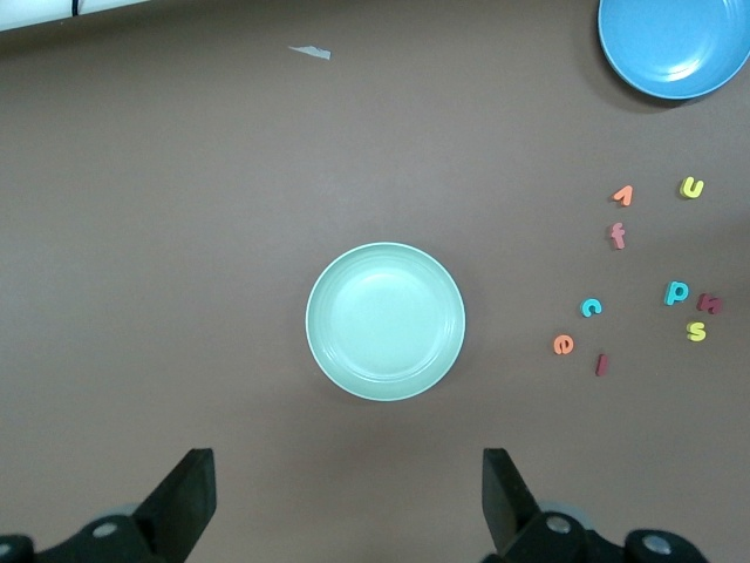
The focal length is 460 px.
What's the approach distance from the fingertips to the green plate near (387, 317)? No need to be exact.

About 417 mm.

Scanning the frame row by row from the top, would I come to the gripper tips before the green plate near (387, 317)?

No.

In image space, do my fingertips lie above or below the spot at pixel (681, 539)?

Above.

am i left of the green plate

Yes.

